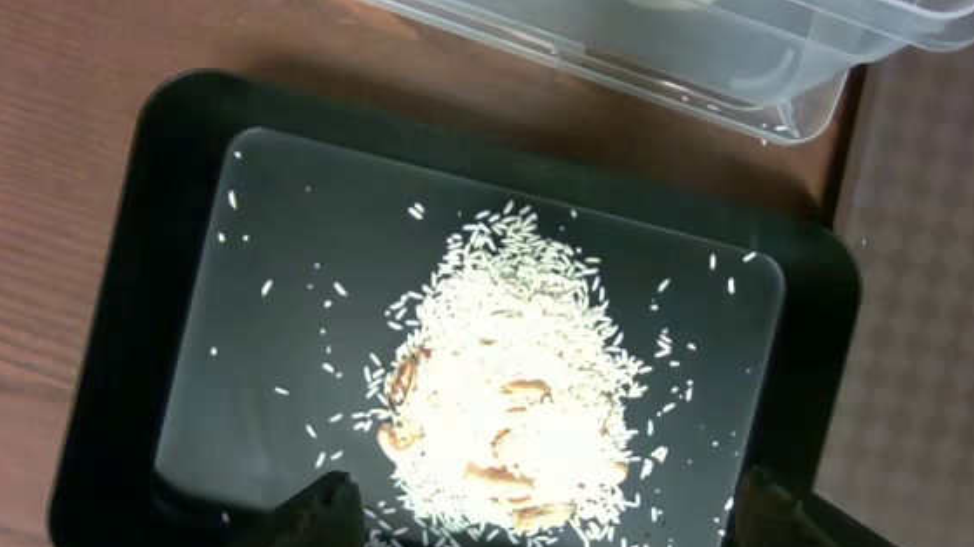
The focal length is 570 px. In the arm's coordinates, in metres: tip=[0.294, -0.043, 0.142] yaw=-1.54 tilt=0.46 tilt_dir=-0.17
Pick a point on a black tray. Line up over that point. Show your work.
Black tray: pixel (140, 504)
Going straight down, the gripper lands at: (508, 375)
Offset right in the picture ≈ -0.151 m
Offset up in the picture ≈ -0.052 m
Picture right, in the arm's axes = (cos(yaw), sin(yaw)) = (cos(-1.54), sin(-1.54)) = (0.031, -1.000)
Picture up, in the arm's axes = (-sin(yaw), cos(yaw)) = (1.000, 0.031)
Move = offset right × picture right + offset up × picture up = -0.151 × (0.031, -1.000) + (-0.052) × (1.000, 0.031) = (-0.057, 0.149) m
Goal = tip + move = (0.294, -0.043) + (-0.057, 0.149) = (0.237, 0.106) m
Distance to move = √((-0.057)² + 0.149²) = 0.160 m
Already lined up (within 0.02 m)? 0.160 ≥ 0.02, so no
